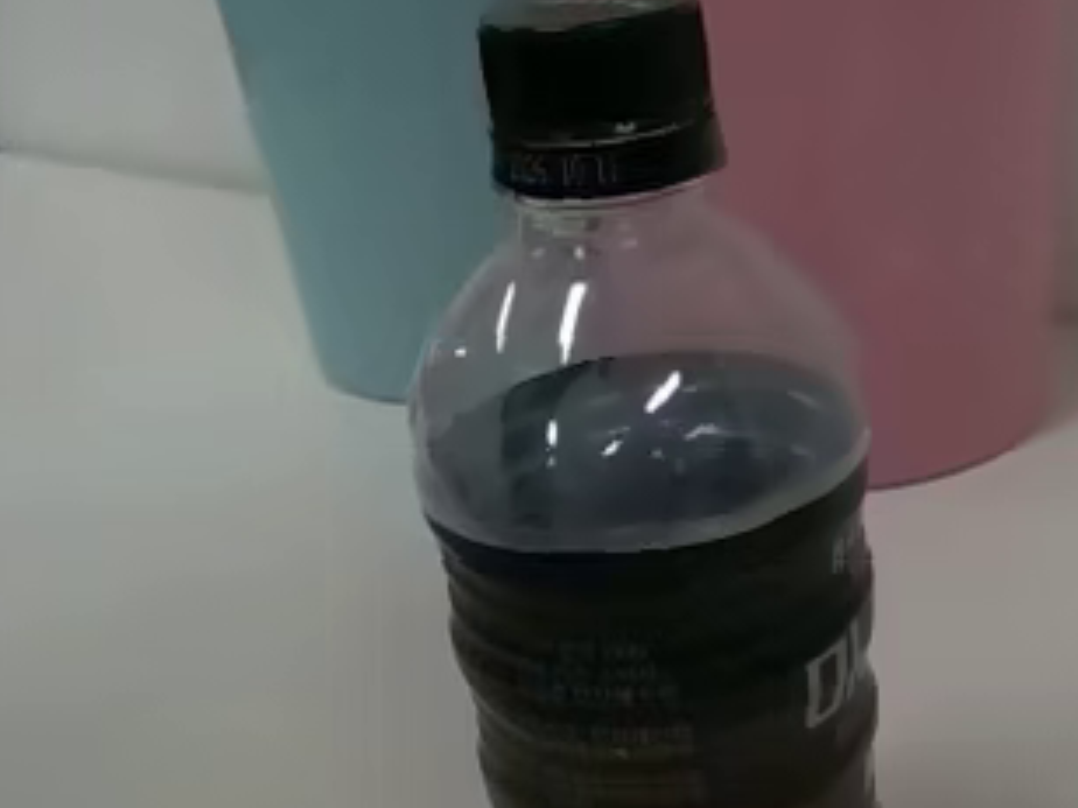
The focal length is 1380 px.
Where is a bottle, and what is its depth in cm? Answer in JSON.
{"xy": [656, 564], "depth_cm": 18.4}
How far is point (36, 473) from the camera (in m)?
0.52
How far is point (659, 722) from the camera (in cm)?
19.7
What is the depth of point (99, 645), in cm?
41.0
